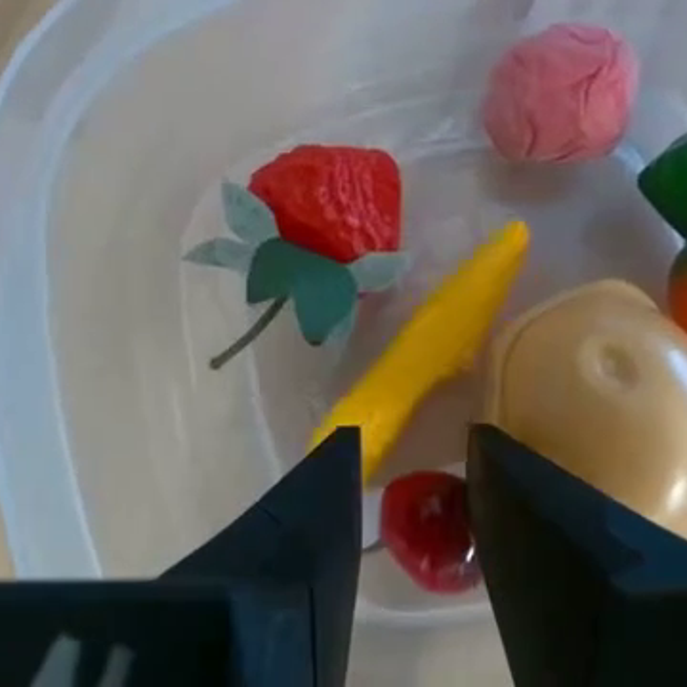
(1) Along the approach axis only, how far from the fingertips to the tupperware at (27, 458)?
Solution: 21 mm
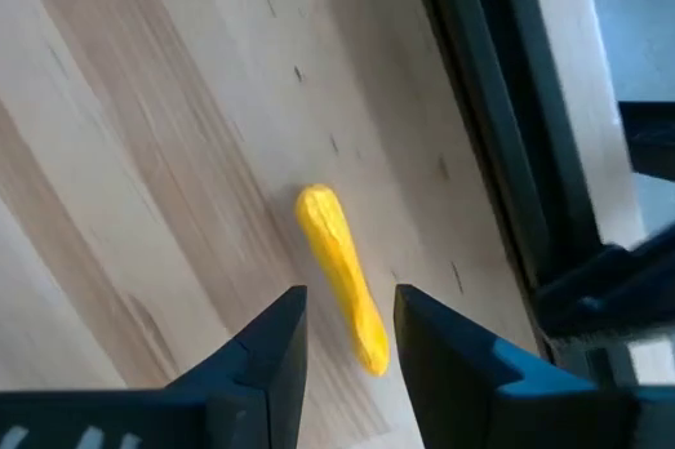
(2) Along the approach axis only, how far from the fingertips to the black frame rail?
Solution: 18 mm
